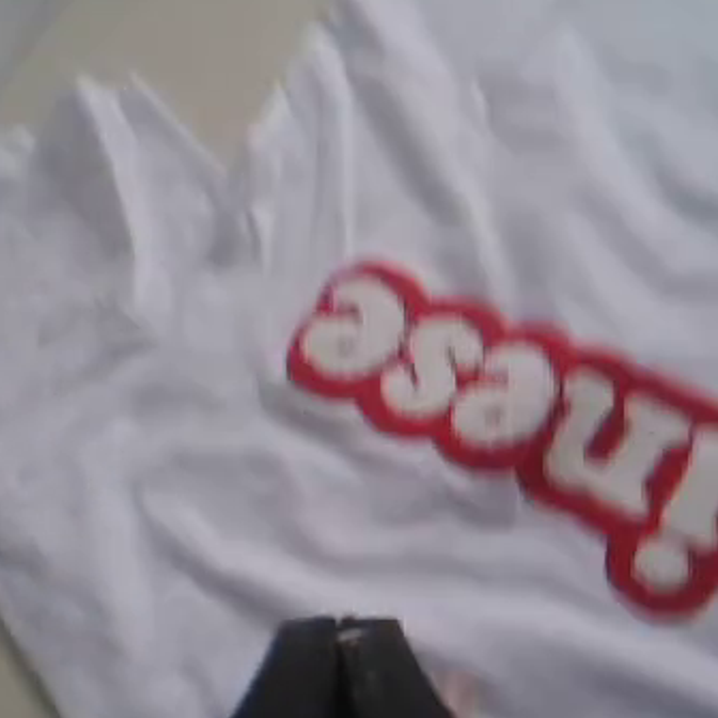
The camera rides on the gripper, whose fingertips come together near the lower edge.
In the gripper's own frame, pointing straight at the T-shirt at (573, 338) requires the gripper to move down.
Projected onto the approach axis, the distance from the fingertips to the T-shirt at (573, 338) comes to 296mm.
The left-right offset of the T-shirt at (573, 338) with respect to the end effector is 95mm to the right.
